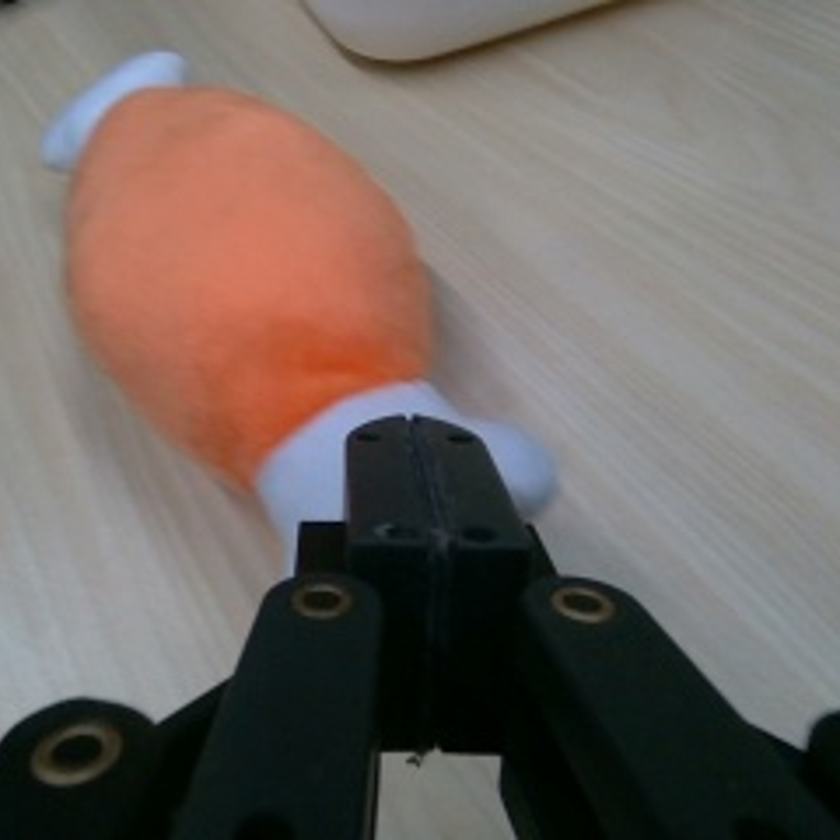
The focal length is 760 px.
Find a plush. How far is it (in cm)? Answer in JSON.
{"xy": [246, 278], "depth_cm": 13.8}
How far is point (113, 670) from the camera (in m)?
0.153
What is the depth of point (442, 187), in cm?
22.3
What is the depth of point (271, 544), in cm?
16.5
